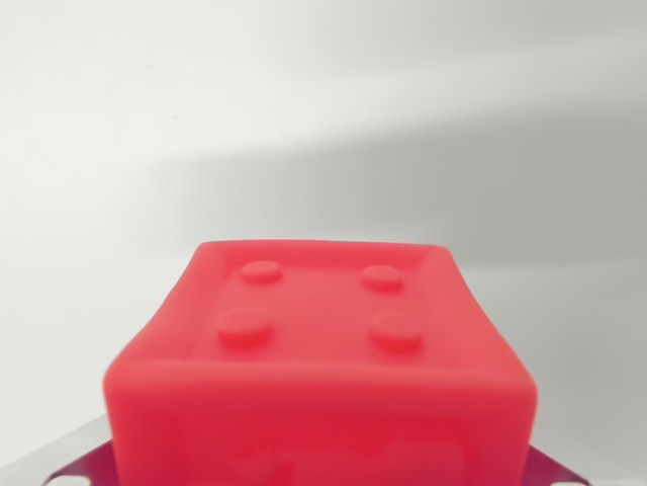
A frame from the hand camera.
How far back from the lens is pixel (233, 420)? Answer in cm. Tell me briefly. Approximately 6.8 cm.
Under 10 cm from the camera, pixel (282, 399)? Yep.
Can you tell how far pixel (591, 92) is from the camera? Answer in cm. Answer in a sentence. It's 19.7 cm away.
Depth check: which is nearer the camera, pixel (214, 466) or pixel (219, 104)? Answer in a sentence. Pixel (214, 466) sits closer.
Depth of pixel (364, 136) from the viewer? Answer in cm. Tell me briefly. Looks like 20.2 cm.
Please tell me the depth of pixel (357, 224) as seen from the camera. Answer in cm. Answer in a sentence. The depth is 21.2 cm.
